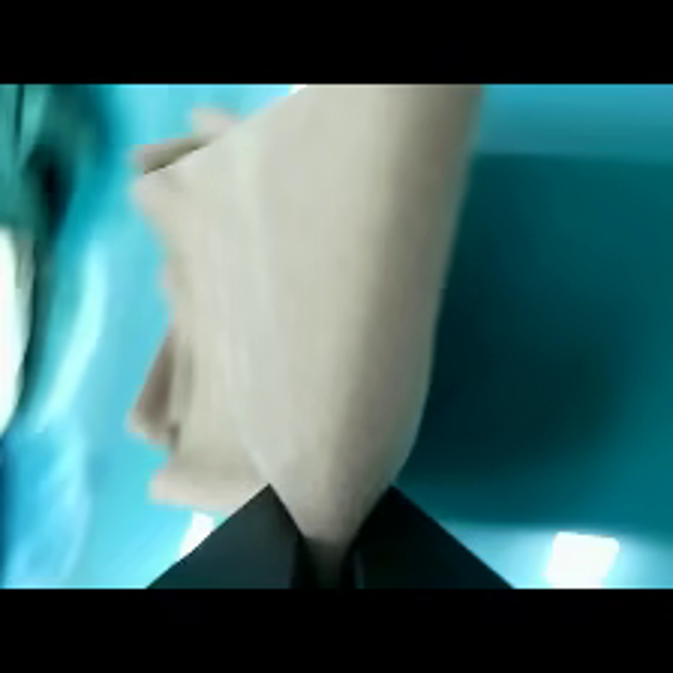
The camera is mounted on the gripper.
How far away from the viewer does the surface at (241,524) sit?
The surface at (241,524) sits about 0.127 m away.

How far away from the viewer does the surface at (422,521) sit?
The surface at (422,521) sits about 0.130 m away.

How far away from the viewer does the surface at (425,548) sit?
The surface at (425,548) sits about 0.118 m away.

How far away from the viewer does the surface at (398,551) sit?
The surface at (398,551) sits about 0.120 m away.

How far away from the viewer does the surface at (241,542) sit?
The surface at (241,542) sits about 0.119 m away.

